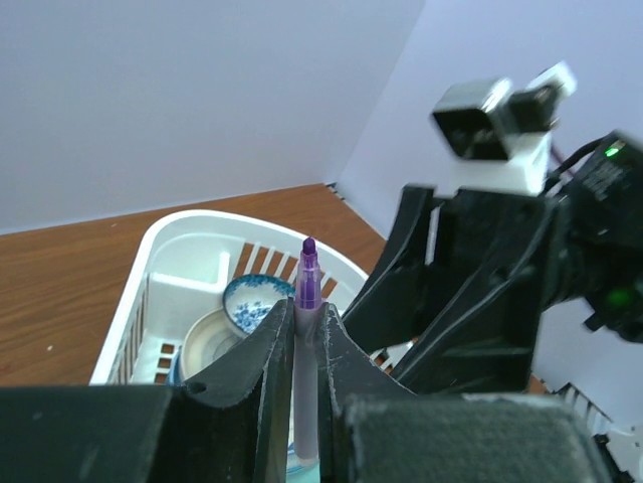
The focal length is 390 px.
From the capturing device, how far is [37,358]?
17.58 inches

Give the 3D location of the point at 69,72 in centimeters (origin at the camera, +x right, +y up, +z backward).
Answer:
(-32.2, 21.4, -48.3)

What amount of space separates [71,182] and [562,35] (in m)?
0.87

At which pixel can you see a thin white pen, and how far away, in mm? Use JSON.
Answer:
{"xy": [304, 294], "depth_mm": 140}

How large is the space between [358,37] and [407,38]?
17.2 centimetres

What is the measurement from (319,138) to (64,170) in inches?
21.13

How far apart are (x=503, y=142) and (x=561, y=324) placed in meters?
0.75

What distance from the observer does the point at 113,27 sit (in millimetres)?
482

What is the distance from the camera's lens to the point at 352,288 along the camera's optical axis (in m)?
0.56

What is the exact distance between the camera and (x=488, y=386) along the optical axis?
0.659ft

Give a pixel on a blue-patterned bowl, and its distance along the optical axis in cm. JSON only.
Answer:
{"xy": [252, 299], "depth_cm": 53.1}

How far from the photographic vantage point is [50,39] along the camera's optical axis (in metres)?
0.45

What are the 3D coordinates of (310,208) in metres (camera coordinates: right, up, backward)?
(-0.041, 0.086, -0.941)

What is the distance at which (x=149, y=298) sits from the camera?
0.47 meters

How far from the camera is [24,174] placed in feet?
1.72

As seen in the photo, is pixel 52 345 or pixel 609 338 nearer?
pixel 52 345

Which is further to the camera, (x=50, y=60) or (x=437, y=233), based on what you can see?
(x=50, y=60)

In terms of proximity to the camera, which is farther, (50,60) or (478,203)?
(50,60)

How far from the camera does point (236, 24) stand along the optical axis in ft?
1.94
